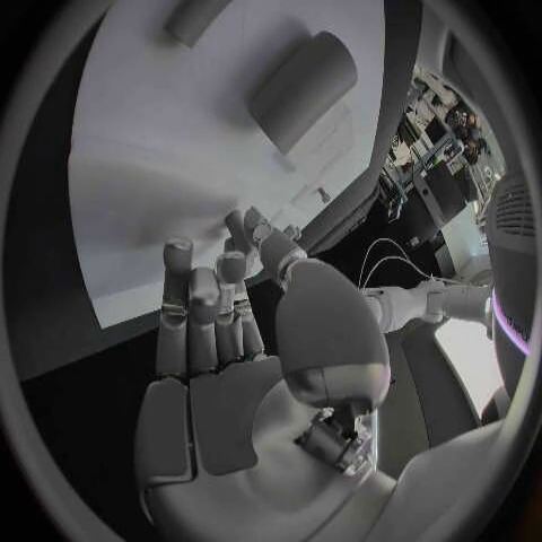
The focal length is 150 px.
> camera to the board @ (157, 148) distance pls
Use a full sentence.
The board @ (157, 148) appears at a camera distance of 2.2 inches.
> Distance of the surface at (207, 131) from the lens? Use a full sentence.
The camera is separated from the surface at (207, 131) by 2.8 inches.
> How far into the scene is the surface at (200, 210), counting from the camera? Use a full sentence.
Measured from the camera, the surface at (200, 210) is 4.3 inches away.
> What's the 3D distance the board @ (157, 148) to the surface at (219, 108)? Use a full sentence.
A string stretched from the board @ (157, 148) to the surface at (219, 108) would measure 1.5 inches.
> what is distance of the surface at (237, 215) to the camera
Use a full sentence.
Along the camera's viewing axis, the surface at (237, 215) is 5.1 inches out.
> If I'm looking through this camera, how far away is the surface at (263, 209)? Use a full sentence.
From the viewpoint of this photo, the surface at (263, 209) is 7.2 inches away.
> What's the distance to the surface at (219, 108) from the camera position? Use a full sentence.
Seen from the camera, the surface at (219, 108) lies at a depth of 2.6 inches.
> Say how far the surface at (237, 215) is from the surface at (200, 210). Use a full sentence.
The estimated distance from the surface at (200, 210) to the surface at (237, 215) is 1.3 inches.
